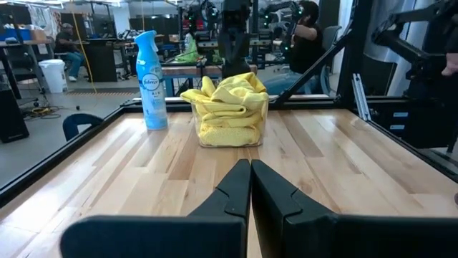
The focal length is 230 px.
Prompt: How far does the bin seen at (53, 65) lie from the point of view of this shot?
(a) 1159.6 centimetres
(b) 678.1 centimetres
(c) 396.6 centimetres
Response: c

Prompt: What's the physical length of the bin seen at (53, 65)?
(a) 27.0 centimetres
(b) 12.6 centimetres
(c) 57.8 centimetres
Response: c

